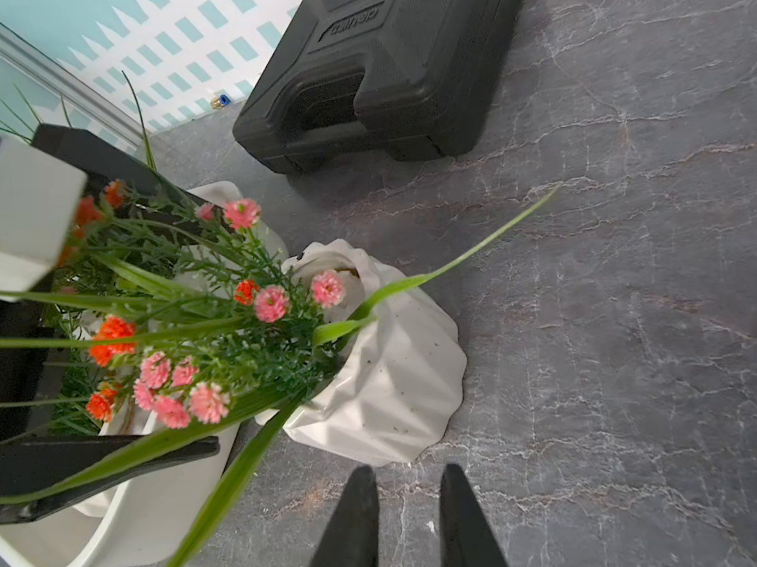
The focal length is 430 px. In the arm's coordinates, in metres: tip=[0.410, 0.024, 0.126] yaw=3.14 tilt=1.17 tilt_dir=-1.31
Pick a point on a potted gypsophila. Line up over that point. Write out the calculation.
Potted gypsophila: pixel (221, 334)
Spot straight below the gripper: (560, 547)
Offset right in the picture ≈ -0.055 m
Offset up in the picture ≈ 0.043 m
Picture right, in the arm's axes = (cos(yaw), sin(yaw)) = (cos(3.14), sin(3.14)) = (-1.000, 0.002)
Picture up, in the arm's axes = (-sin(yaw), cos(yaw)) = (-0.002, -1.000)
Move = offset right × picture right + offset up × picture up = -0.055 × (-1.000, 0.002) + 0.043 × (-0.002, -1.000) = (0.055, -0.043) m
Goal = tip + move = (0.410, 0.024) + (0.055, -0.043) = (0.465, -0.019) m
Distance to move = √(0.055² + (-0.043)²) = 0.070 m
Lined up to begin with (within 0.02 m)? 0.070 ≥ 0.02, so no
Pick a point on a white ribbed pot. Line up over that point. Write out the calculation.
White ribbed pot: pixel (375, 417)
Spot straight below the gripper: (560, 547)
Offset right in the picture ≈ -0.054 m
Offset up in the picture ≈ 0.041 m
Picture right, in the arm's axes = (cos(yaw), sin(yaw)) = (cos(3.14), sin(3.14)) = (-1.000, 0.002)
Picture up, in the arm's axes = (-sin(yaw), cos(yaw)) = (-0.002, -1.000)
Move = offset right × picture right + offset up × picture up = -0.054 × (-1.000, 0.002) + 0.041 × (-0.002, -1.000) = (0.054, -0.041) m
Goal = tip + move = (0.410, 0.024) + (0.054, -0.041) = (0.464, -0.017) m
Distance to move = √(0.054² + (-0.041)²) = 0.068 m
Lined up to begin with (within 0.02 m)? 0.068 ≥ 0.02, so no
